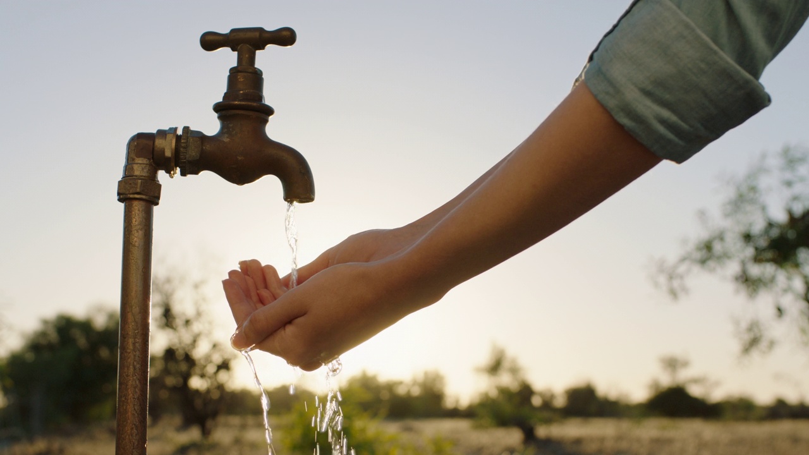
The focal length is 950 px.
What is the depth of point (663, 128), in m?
0.431
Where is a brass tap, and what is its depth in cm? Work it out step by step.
Pixel: (239, 126)
Opposite edges: (239, 28), (239, 184)
Size in the image = 184 - 28 = 156 px
Real size ≈ 11.0 cm
Distance = focal length × real size / size in the image = 950 × 11.0 / 156 = 67.0 cm
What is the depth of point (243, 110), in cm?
66.8
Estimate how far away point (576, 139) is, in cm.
45.0
